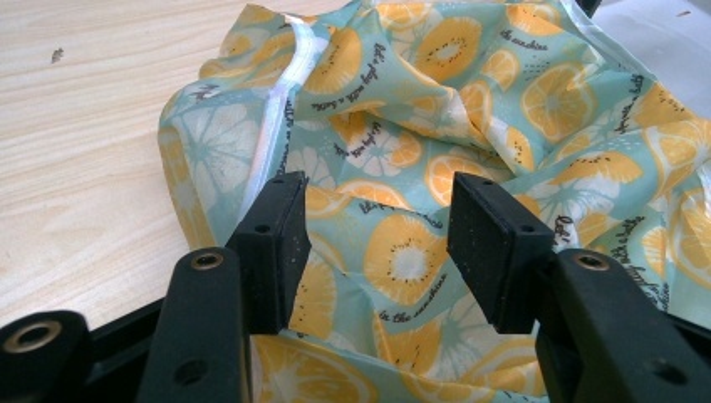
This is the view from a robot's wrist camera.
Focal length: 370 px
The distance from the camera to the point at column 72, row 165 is 202 millimetres.
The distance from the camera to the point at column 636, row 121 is 192 millimetres.
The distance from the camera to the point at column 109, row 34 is 263 millimetres.
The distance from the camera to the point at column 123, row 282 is 172 millimetres.
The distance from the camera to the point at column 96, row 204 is 191 millimetres.
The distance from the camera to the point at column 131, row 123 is 223 millimetres.
